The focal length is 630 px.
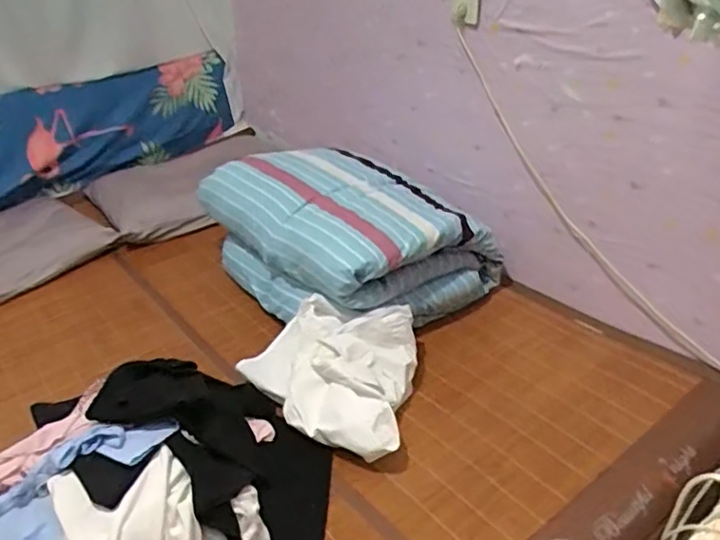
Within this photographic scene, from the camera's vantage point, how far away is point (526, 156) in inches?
62.82

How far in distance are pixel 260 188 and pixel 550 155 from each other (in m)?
0.709

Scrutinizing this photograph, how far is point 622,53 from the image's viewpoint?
1233mm

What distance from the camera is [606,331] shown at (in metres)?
1.554

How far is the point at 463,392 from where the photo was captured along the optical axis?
54.48 inches

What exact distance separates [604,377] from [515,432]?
0.873ft

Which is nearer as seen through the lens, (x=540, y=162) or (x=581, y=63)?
(x=581, y=63)

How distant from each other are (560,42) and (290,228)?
0.728 meters

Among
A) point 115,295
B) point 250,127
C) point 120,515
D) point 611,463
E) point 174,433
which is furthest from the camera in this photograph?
point 250,127

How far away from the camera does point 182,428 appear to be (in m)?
1.022

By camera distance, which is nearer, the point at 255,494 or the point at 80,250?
the point at 255,494

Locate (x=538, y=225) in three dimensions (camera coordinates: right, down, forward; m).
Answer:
(0.464, -0.115, 1.663)

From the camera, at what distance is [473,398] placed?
1.371 metres

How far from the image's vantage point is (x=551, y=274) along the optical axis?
5.497 feet

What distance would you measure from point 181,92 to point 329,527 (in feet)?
5.844

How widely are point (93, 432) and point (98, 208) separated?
4.303 ft

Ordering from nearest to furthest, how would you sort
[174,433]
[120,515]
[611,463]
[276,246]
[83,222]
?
[120,515]
[174,433]
[611,463]
[276,246]
[83,222]

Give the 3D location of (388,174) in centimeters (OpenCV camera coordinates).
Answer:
(7.4, -25.1, 165.3)

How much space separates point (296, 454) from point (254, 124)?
159.4cm

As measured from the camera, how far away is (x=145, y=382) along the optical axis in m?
1.092

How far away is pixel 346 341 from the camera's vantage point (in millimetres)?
1322

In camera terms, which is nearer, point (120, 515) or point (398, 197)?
point (120, 515)

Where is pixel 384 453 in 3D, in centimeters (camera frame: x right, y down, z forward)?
(4.4, 33.4, 114.0)
